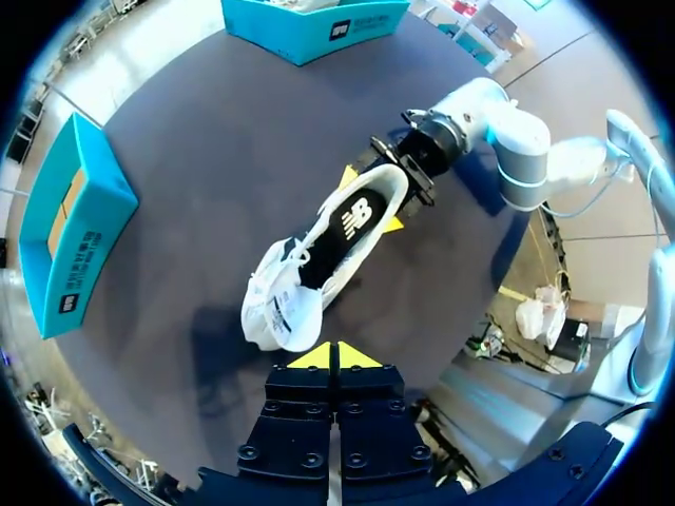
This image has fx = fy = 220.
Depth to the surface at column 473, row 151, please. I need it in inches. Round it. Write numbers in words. Sixteen inches.
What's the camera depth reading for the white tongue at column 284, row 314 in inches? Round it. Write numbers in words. Ten inches.
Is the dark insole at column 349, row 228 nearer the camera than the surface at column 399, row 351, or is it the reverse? The dark insole at column 349, row 228.
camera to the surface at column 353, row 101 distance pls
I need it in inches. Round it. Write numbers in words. Fourteen inches.
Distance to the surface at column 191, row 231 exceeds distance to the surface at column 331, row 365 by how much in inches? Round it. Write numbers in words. Eight inches.
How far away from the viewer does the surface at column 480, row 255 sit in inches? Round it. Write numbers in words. Fifteen inches.
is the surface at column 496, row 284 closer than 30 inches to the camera Yes.
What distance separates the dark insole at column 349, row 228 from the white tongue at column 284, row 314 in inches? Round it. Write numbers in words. Six inches.
